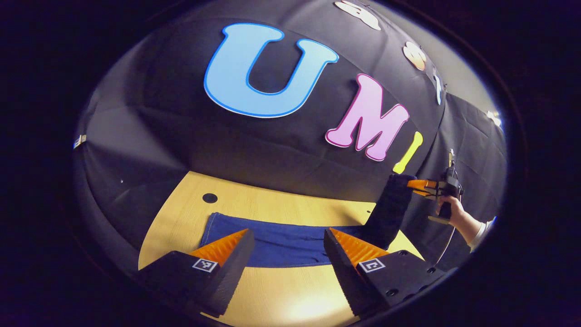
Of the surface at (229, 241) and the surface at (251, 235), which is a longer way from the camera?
surface at (251, 235)
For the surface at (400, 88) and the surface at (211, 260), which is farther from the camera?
surface at (400, 88)
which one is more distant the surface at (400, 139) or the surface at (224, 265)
surface at (400, 139)
